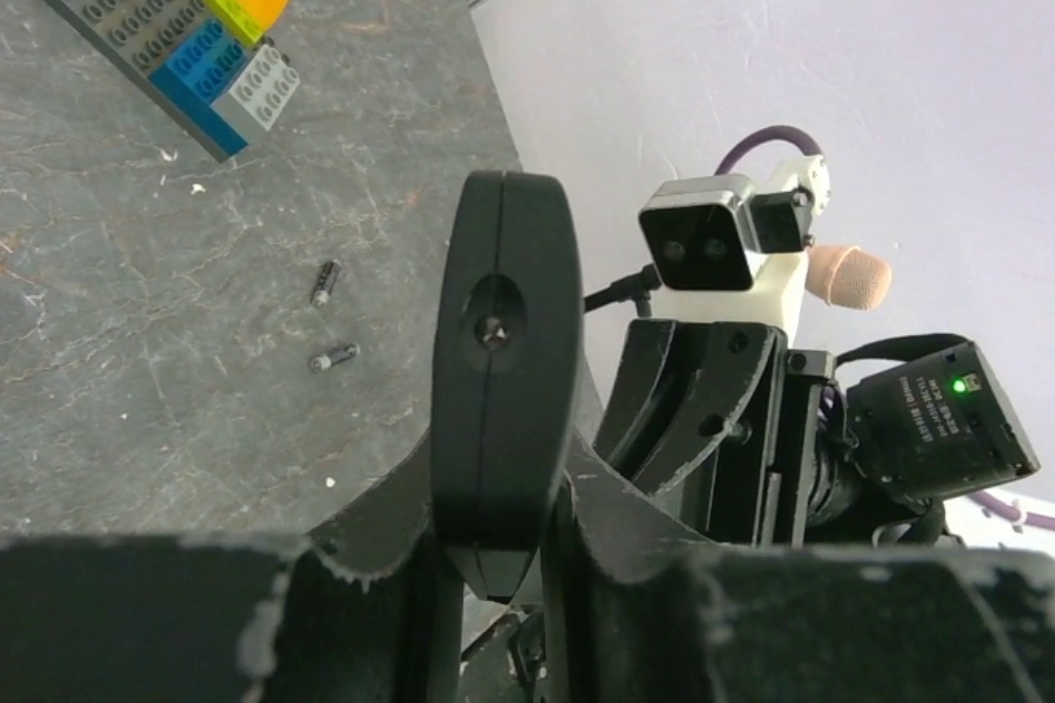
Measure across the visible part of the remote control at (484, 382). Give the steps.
Physical size ~ 1.5 cm
Endpoints: (433, 377), (570, 393)
Size in pixels = sqrt((570 - 433)**2 + (393 - 377)**2) = 138 px
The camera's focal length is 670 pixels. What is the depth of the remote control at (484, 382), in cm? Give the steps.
Distance = focal length * physical size / size in pixels = 670 * 1.5 / 138 = 7.3 cm
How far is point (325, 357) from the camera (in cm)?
45.4
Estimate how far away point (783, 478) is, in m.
0.237
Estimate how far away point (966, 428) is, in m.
0.265
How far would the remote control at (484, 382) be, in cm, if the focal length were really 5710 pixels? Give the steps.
Distance = focal length * physical size / size in pixels = 5710 * 1.5 / 138 = 62.1 cm
